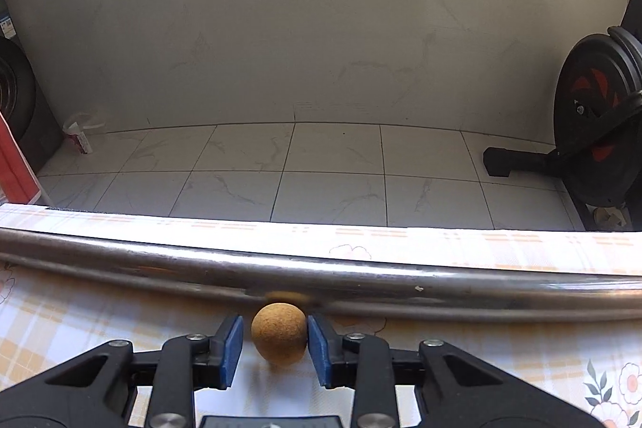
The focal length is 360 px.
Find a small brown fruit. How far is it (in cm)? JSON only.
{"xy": [277, 328], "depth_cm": 13.4}
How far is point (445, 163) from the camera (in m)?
0.983
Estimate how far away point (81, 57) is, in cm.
112.4
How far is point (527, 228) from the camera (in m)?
0.778
